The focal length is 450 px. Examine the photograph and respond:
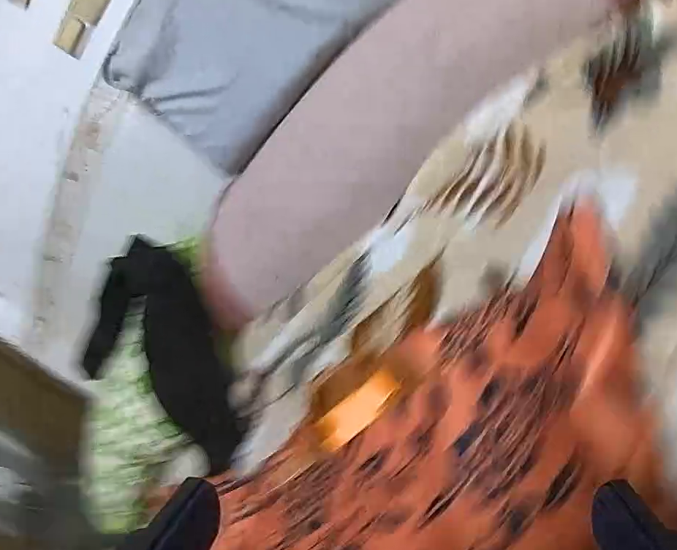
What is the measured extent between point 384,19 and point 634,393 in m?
0.516

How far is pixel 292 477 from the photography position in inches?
14.52

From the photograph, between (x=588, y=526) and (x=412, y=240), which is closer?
(x=588, y=526)

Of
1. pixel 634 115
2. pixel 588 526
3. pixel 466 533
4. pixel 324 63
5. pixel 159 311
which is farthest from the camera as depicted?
pixel 159 311

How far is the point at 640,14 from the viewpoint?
1.033 feet

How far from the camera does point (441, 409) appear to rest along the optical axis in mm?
266

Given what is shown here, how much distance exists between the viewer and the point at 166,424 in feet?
1.990

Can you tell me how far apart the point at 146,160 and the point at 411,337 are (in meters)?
0.764

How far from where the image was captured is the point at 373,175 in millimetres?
514

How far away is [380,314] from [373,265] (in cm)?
7.7

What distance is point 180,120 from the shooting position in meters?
0.684

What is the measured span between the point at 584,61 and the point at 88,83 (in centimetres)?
87.9

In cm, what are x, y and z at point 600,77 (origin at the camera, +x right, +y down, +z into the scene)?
(22.7, -19.1, 33.4)

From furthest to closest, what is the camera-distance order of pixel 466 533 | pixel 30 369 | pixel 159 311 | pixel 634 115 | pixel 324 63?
1. pixel 30 369
2. pixel 159 311
3. pixel 324 63
4. pixel 634 115
5. pixel 466 533

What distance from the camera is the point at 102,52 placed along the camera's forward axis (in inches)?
28.86

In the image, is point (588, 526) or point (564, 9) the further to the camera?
point (564, 9)

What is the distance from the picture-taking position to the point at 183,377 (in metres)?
0.609

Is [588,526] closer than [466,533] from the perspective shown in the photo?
Yes

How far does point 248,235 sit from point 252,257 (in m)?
0.033

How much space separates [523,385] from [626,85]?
28.4 centimetres

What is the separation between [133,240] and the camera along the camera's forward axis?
82.7cm

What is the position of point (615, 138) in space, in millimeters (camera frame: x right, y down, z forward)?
(204, -113, 287)

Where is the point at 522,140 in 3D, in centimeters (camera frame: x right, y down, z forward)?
(16.4, -13.0, 38.2)
